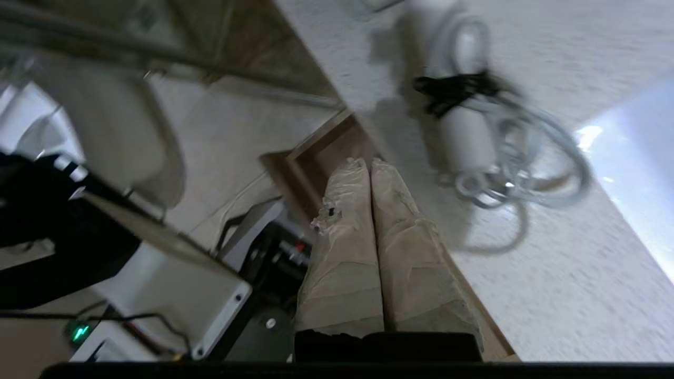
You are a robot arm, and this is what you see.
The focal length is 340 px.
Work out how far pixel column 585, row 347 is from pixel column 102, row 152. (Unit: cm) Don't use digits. one hundred forty-six centimetres
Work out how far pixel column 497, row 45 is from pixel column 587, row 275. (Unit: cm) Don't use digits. twenty-one centimetres
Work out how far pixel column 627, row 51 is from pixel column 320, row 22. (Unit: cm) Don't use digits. twenty-six centimetres
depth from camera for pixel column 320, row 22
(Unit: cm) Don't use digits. thirty-four centimetres
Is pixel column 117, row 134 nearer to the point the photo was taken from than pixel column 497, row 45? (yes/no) no
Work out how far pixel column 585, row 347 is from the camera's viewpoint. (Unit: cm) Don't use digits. twenty-nine centimetres
